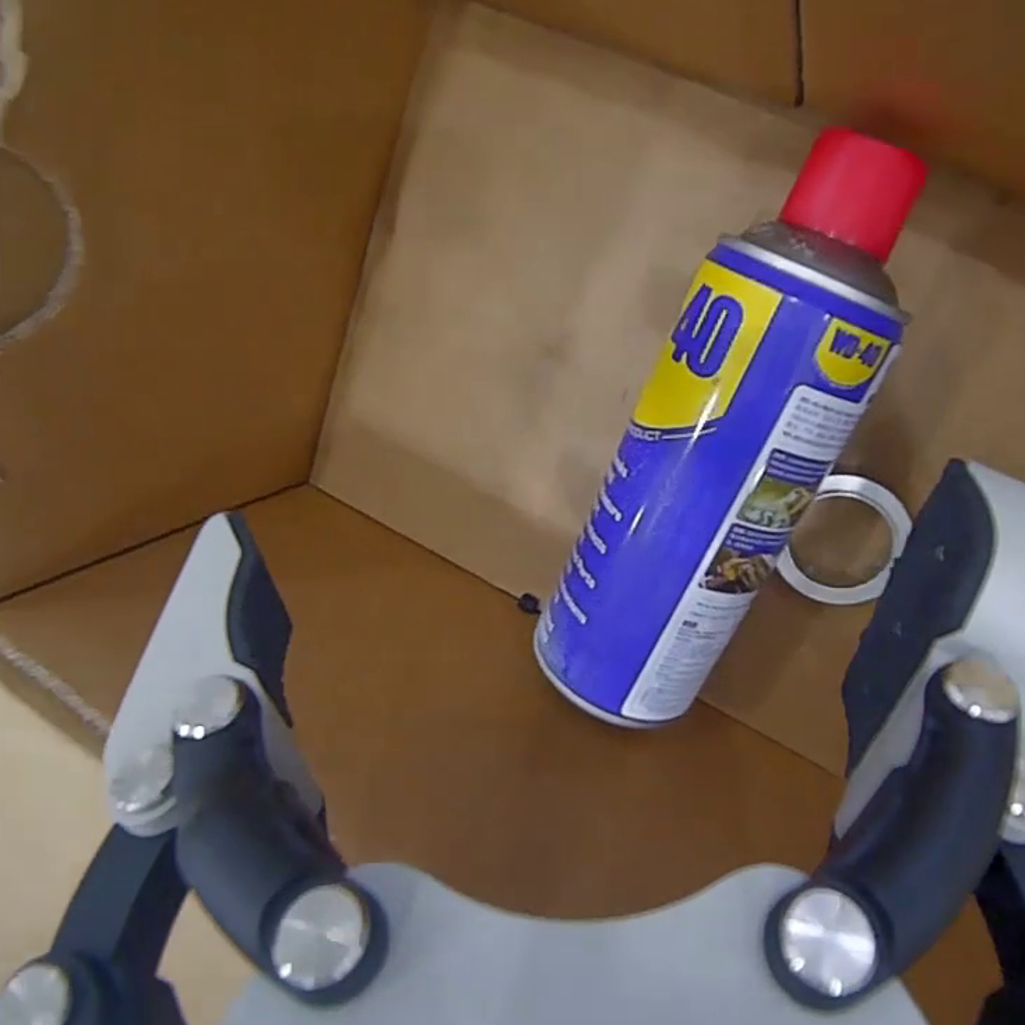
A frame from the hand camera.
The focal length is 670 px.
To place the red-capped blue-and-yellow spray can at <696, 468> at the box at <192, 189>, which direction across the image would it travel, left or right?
left
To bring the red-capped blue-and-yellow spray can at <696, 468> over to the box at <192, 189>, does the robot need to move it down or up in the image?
up
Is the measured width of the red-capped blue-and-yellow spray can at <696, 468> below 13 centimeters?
yes
